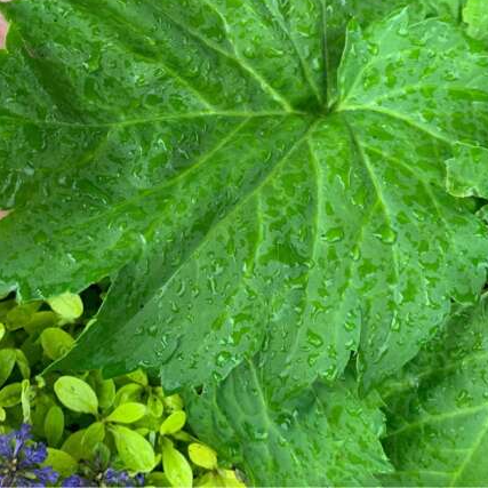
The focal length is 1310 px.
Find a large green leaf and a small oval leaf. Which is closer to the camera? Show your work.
Large green leaf: pixel (217, 132), depth ≈ 51.8 cm
Small oval leaf: pixel (77, 394), depth ≈ 61.4 cm
Compare the depths: 51.8 < 61.4
Closer: large green leaf
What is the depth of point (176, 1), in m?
0.522
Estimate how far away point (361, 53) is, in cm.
52.6
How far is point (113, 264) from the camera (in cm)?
48.5
